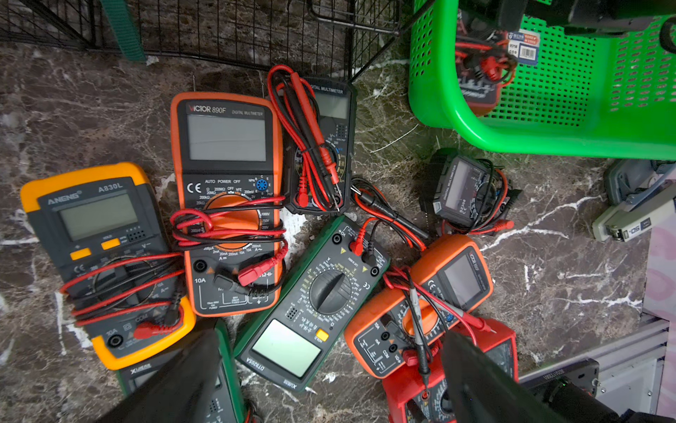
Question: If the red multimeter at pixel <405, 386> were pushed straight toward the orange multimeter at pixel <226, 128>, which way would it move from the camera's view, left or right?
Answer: left

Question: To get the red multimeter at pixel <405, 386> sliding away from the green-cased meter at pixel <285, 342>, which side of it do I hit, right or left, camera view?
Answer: left

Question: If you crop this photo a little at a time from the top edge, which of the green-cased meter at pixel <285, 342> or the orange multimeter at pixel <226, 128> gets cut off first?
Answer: the orange multimeter

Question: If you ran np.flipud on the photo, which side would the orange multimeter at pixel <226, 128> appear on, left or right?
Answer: left

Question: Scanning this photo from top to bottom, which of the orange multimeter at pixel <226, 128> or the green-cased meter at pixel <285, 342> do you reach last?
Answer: the green-cased meter

